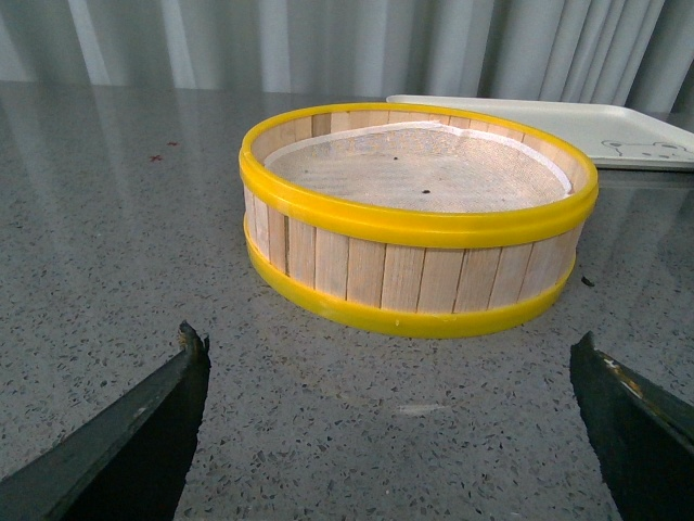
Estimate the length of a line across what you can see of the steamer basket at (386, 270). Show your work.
Real size ≈ 17.9 cm
Opposite edges: (246, 207), (579, 233)
Size in the image = √((579 − 246)² + (233 − 207)²) = 334 px
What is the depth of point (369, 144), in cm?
37.2
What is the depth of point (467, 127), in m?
0.359
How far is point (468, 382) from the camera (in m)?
0.195
